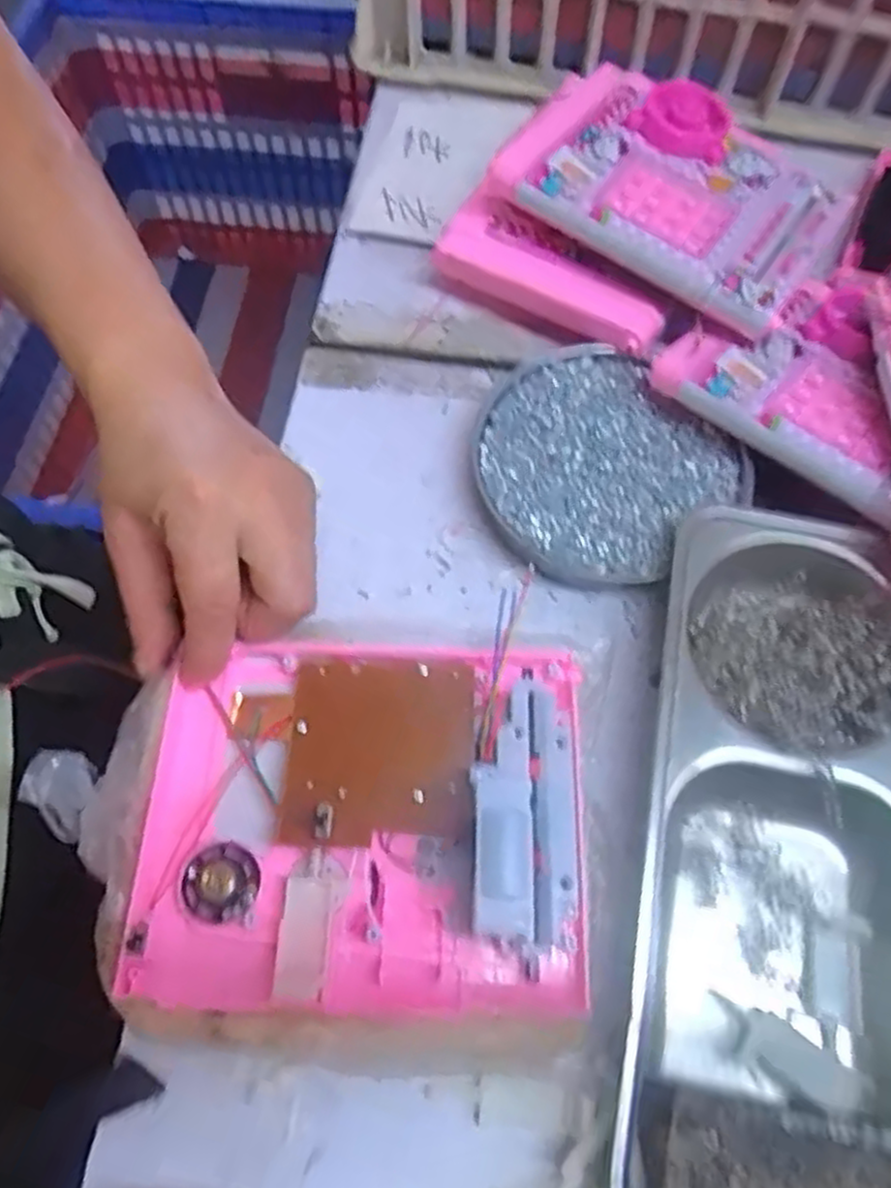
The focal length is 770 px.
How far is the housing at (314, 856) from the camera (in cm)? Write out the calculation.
Edge pixels: (112, 862), (582, 862)
Real size ≈ 17.2 cm
Size in the image = 582 − 112 = 470 px
Distance from the camera = focal length × real size / size in the image = 770 × 17.2 / 470 = 28.2 cm
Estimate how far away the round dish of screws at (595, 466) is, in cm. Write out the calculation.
Edge pixels: (481, 410), (670, 568)
Real size ≈ 12.5 cm
Size in the image = √((670 − 481)² + (568 − 410)²) = 246 px
Distance from the camera = focal length × real size / size in the image = 770 × 12.5 / 246 = 39.1 cm
